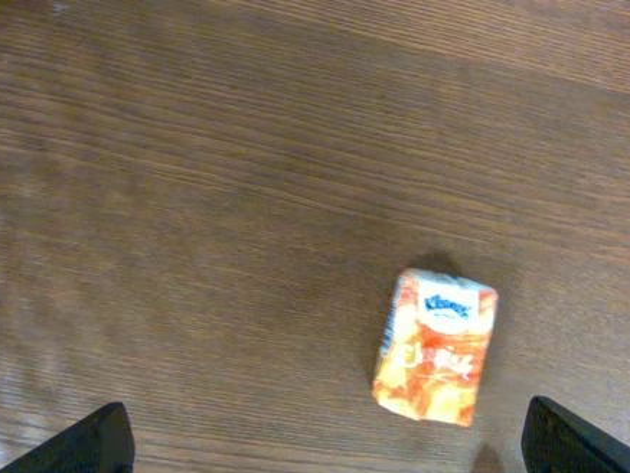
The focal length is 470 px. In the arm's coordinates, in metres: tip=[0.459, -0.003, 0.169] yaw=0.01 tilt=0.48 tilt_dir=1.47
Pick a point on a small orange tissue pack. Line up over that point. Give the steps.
Small orange tissue pack: pixel (443, 304)
Where the gripper would land: (312, 324)
Gap right in the image ≈ 0.069 m
Gap up in the image ≈ 0.014 m
Image right, in the arm's axes = (cos(yaw), sin(yaw)) = (cos(0.01), sin(0.01)) = (1.000, 0.010)
Image up, in the arm's axes = (-sin(yaw), cos(yaw)) = (-0.010, 1.000)
Move = gap right · image right + gap up · image up = 0.069 · (1.000, 0.010) + 0.014 · (-0.010, 1.000) = (0.069, 0.015) m
Goal = tip + move = (0.459, -0.003) + (0.069, 0.015) = (0.528, 0.012) m
Length of the move = √(0.069² + 0.015²) = 0.071 m
Lined up to begin with (within 0.02 m)? 0.071 ≥ 0.02, so no
